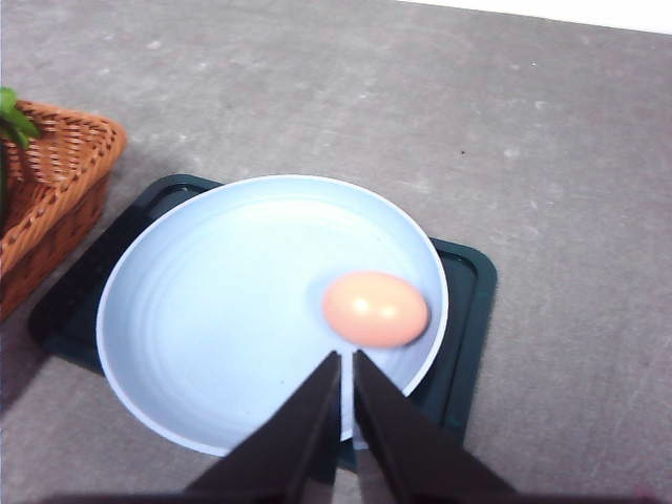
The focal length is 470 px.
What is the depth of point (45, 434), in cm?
25.2
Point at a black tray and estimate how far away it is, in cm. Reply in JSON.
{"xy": [61, 322], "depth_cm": 29.3}
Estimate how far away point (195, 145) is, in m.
0.415
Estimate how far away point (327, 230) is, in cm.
33.2
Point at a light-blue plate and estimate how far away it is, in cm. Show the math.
Position in the image: (213, 330)
Edge pixels: (100, 360), (435, 250)
Apparent size = √((435 − 100)² + (360 − 250)²) = 353 px
Actual size ≈ 19.5 cm
Distance from the camera = focal length × actual size / apparent size = 470 × 19.5 / 353 = 26.0 cm
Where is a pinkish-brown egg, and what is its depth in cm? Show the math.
Position in the image: (374, 309)
Edge pixels: (322, 309), (427, 309)
Apparent size = 427 − 322 = 105 px
Actual size ≈ 6.1 cm
Distance from the camera = focal length × actual size / apparent size = 470 × 6.1 / 105 = 27.3 cm
